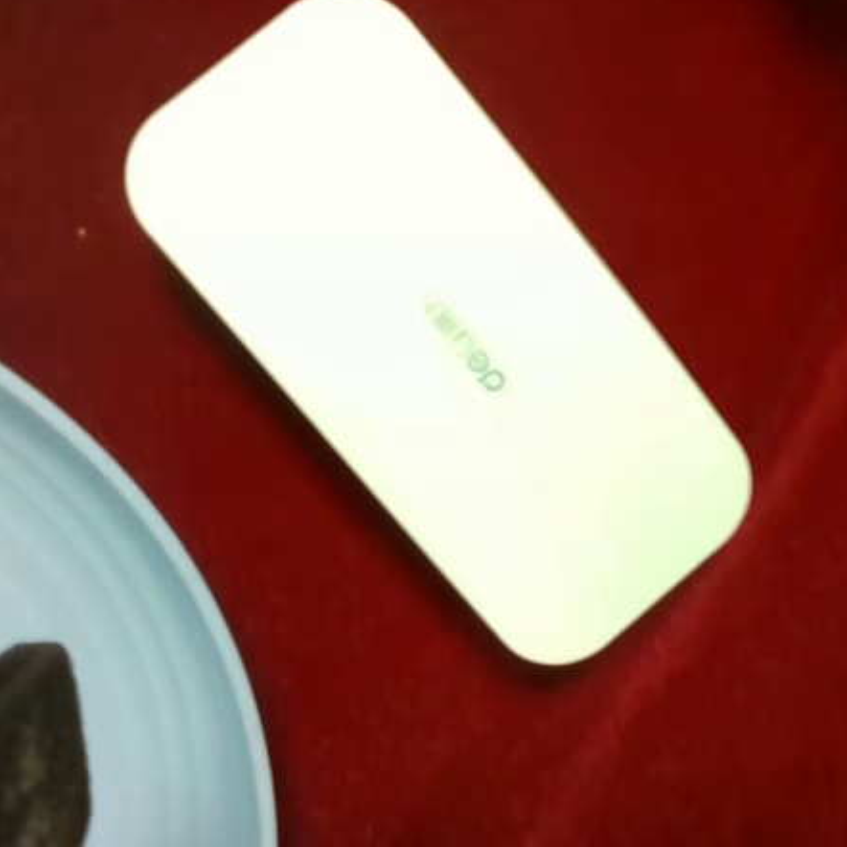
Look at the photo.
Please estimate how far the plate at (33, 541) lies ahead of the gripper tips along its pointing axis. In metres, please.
0.095 m

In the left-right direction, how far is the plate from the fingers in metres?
left: 0.091 m

